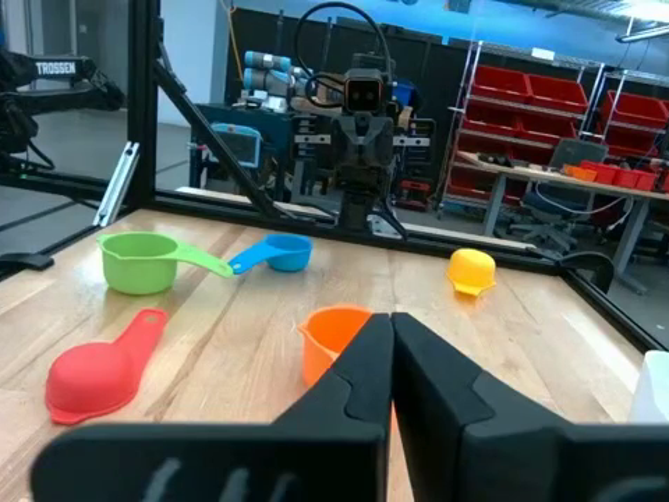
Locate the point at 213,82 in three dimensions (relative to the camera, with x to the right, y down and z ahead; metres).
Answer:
(-1.313, -1.832, 4.945)

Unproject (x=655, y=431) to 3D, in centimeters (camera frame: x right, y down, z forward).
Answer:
(2.5, 1.4, 3.4)

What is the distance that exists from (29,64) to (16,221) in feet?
8.43

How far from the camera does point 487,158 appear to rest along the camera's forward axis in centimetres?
330.1

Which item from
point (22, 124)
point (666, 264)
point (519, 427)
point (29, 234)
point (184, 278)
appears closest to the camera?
point (519, 427)

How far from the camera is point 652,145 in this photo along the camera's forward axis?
381.6 cm

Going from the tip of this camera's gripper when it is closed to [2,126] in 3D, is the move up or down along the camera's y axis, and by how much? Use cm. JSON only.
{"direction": "up", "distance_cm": 21.9}

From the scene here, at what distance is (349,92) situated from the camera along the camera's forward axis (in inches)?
22.42

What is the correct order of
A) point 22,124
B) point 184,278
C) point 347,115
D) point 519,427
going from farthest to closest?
point 22,124, point 347,115, point 184,278, point 519,427

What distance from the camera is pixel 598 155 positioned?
3.42m

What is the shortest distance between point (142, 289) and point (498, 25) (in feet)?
15.96

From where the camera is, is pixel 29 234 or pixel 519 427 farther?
pixel 29 234

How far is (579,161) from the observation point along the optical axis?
346.2cm

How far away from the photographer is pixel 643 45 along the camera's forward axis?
428.5 centimetres

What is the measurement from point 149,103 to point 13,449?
21.77 inches

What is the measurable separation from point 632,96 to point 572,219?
4.837 feet

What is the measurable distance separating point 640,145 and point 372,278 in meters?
4.52

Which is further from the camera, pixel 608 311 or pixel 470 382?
pixel 608 311

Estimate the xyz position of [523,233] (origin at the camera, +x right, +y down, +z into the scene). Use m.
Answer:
(1.704, -0.156, 4.027)

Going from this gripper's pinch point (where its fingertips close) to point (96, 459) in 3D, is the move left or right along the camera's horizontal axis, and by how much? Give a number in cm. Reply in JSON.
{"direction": "left", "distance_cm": 3.2}

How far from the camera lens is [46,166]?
31.30 inches

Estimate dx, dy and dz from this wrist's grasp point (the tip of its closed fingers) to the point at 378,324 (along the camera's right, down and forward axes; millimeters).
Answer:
(-3, -3, -11)

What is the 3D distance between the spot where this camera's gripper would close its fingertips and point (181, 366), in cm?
31.5

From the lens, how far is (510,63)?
416.6 centimetres

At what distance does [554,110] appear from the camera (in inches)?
155.53

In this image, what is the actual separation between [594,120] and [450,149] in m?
1.38

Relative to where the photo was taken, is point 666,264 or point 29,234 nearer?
point 29,234
